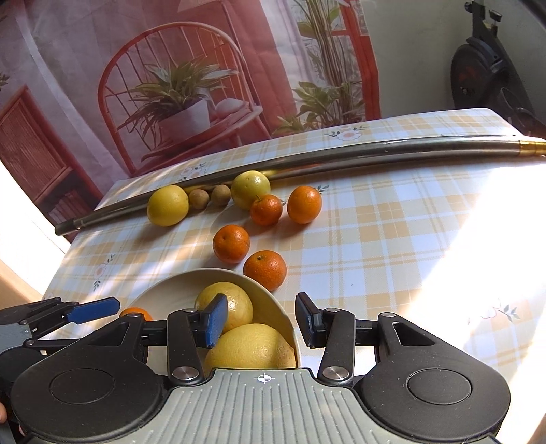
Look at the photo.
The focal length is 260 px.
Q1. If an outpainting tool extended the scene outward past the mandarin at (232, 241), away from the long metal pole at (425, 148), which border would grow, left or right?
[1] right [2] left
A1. 2

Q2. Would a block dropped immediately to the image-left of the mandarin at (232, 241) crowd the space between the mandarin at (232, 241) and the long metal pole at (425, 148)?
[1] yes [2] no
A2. 2

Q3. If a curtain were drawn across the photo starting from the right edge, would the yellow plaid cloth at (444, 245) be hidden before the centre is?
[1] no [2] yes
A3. 2

